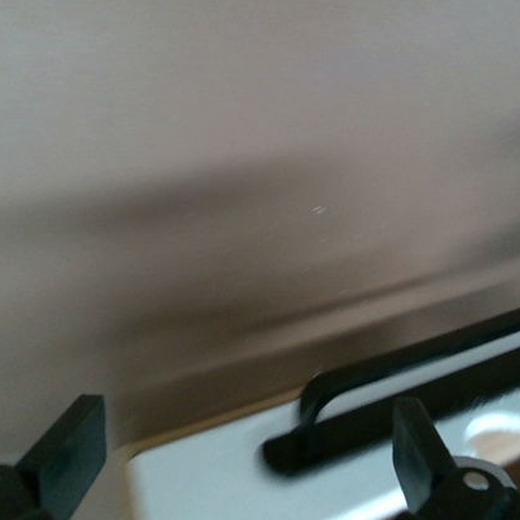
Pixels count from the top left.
The side offset from the fingertips to the handle at (333, 383) works out to 1.6 inches right.
Looking down the gripper's axis, the fingertips are behind the handle at (333, 383) by 4.7 inches.
